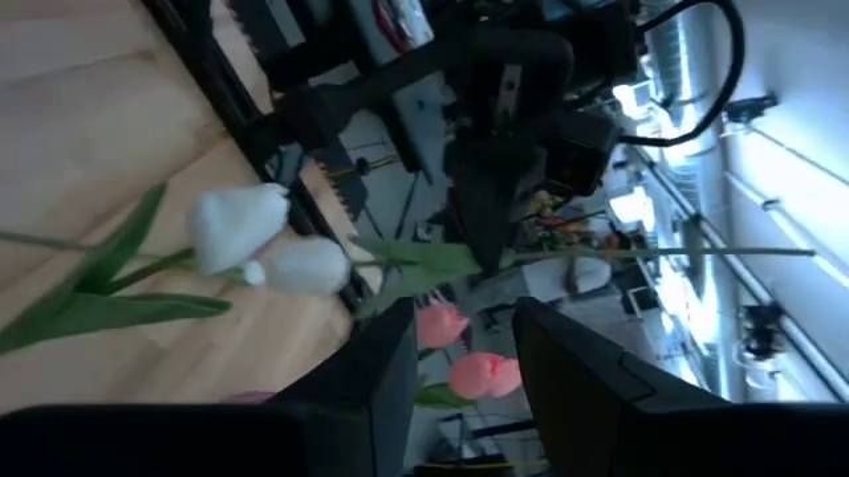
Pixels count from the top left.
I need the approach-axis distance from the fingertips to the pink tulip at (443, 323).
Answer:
20.3 cm
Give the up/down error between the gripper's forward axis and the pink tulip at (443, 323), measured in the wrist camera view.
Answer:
Down by 12.7 cm
